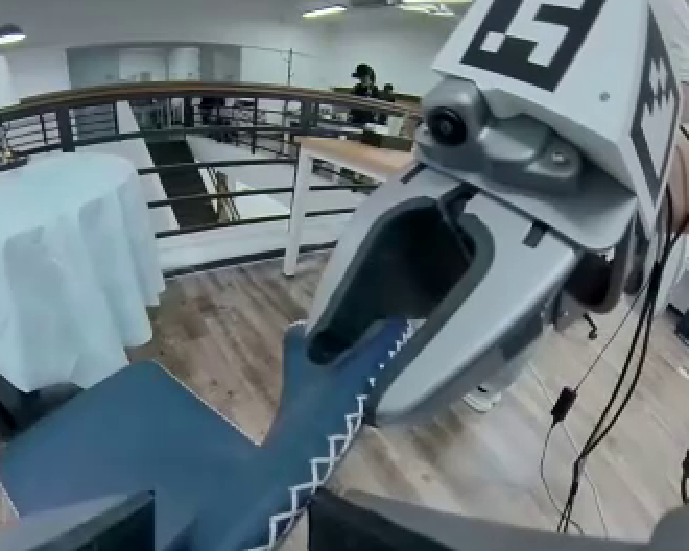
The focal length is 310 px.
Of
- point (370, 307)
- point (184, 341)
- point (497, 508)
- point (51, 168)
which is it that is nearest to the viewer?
point (370, 307)

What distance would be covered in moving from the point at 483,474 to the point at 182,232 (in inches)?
74.16

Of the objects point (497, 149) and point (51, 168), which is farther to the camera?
point (51, 168)

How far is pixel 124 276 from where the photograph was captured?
58.8 cm

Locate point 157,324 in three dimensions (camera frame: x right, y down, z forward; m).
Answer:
(-0.814, 0.198, 1.213)

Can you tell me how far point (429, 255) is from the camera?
0.620 ft

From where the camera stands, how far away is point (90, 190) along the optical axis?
0.489m

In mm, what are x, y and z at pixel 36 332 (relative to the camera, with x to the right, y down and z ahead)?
(-516, 76, 363)

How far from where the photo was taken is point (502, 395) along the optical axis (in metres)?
1.416

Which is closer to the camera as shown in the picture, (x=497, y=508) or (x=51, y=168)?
(x=51, y=168)

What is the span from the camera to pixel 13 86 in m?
0.591

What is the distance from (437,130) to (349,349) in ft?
0.374

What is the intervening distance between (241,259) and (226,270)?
4.87 inches

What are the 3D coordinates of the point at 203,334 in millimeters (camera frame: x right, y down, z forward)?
(-594, 246, 1238)

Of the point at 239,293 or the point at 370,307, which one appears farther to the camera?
the point at 239,293

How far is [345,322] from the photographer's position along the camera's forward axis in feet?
0.539

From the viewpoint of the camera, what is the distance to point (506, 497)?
96.2 cm

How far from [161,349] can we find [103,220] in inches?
30.77

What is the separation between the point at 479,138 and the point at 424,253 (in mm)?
68

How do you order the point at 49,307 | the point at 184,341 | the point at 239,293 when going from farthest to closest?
the point at 239,293 > the point at 184,341 > the point at 49,307

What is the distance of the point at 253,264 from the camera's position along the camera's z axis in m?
1.862

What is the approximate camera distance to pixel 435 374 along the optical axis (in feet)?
0.378

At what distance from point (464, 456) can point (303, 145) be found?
1469 millimetres
